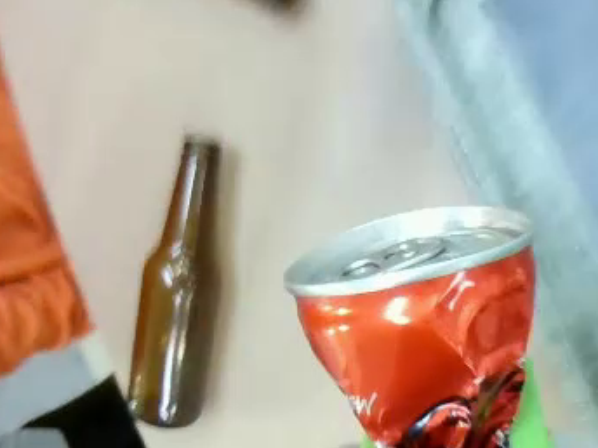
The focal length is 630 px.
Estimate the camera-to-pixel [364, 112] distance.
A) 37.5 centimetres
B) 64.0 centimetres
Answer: A
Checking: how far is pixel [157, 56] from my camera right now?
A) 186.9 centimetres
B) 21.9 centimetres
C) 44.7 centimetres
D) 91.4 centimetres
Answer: C
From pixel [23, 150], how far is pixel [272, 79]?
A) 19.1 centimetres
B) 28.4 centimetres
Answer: B
